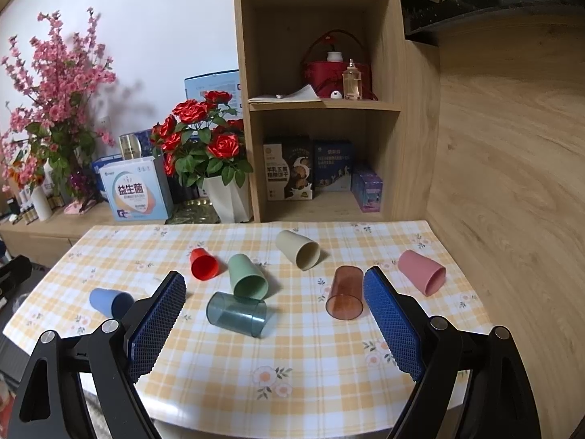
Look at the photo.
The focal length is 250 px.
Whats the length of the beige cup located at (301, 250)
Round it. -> 5 inches.
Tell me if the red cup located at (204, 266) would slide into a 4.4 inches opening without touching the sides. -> Yes.
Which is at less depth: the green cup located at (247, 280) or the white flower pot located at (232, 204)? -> The green cup.
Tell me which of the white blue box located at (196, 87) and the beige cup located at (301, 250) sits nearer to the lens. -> The beige cup.
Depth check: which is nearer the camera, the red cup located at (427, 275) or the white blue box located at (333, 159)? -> The red cup.
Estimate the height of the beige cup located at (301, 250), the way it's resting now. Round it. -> 3 inches.
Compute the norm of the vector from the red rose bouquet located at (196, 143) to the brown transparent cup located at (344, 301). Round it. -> 20 inches.
